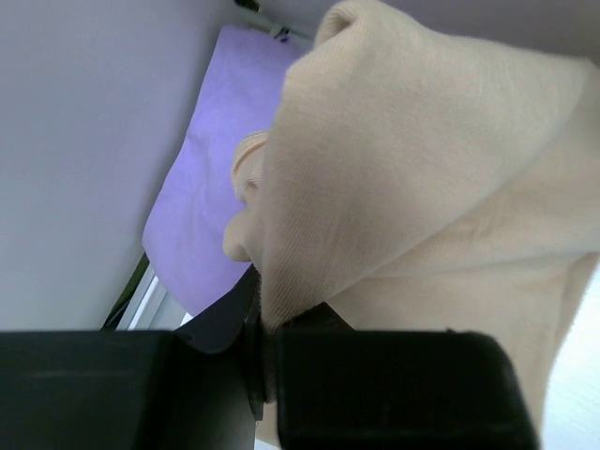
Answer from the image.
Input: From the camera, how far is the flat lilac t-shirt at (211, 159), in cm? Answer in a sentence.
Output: The distance between the lens and the flat lilac t-shirt at (211, 159) is 30 cm.
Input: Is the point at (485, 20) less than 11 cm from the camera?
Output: No.
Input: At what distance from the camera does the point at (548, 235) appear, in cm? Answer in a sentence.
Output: The point at (548, 235) lies at roughly 16 cm from the camera.
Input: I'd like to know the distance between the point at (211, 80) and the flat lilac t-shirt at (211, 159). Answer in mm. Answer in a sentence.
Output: The straight-line distance between the point at (211, 80) and the flat lilac t-shirt at (211, 159) is 69 mm.
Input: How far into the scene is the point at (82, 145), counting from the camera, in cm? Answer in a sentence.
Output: The distance from the camera to the point at (82, 145) is 25 cm.
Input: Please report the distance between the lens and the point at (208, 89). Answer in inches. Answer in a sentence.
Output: Seen from the camera, the point at (208, 89) lies at a depth of 12 in.
